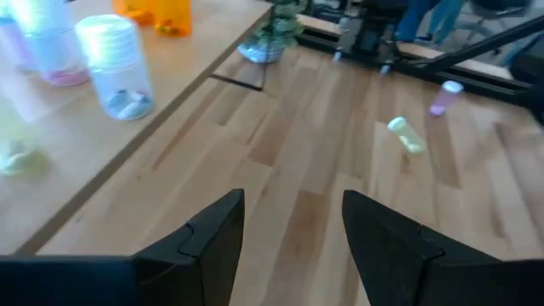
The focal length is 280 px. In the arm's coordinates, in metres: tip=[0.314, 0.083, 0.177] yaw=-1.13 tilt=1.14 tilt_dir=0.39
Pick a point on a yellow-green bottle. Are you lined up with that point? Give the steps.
Yellow-green bottle: at (399, 127)
Where the gripper would land if lowered straight down: below the picture
Gap right in the picture ≈ 0.216 m
Gap up in the picture ≈ 0.286 m
Picture right, in the arm's axes = (cos(yaw), sin(yaw)) = (cos(-1.13), sin(-1.13)) = (0.427, -0.904)
Picture up, in the arm's axes = (-sin(yaw), cos(yaw)) = (0.904, 0.427)
Move = gap right · picture right + gap up · picture up = 0.216 · (0.427, -0.904) + 0.286 · (0.904, 0.427) = (0.351, -0.073) m
Target = tip + move = (0.314, 0.083) + (0.351, -0.073) = (0.665, 0.010) m
Distance to move = √(0.351² + (-0.073)²) = 0.359 m
Lined up (within 0.02 m)? 0.359 ≥ 0.02, so no
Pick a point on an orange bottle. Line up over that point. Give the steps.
Orange bottle: at (172, 14)
Where the gripper would land if lowered straight down: below the picture
Gap right in the picture ≈ -0.112 m
Gap up in the picture ≈ 0.230 m
Picture right, in the arm's axes = (cos(yaw), sin(yaw)) = (cos(-1.13), sin(-1.13)) = (0.427, -0.904)
Picture up, in the arm's axes = (-sin(yaw), cos(yaw)) = (0.904, 0.427)
Move = gap right · picture right + gap up · picture up = -0.112 · (0.427, -0.904) + 0.230 · (0.904, 0.427) = (0.160, 0.199) m
Target = tip + move = (0.314, 0.083) + (0.160, 0.199) = (0.474, 0.282) m
Distance to move = √(0.160² + 0.199²) = 0.255 m
Lined up before moving (within 0.02 m)? 0.255 ≥ 0.02, so no
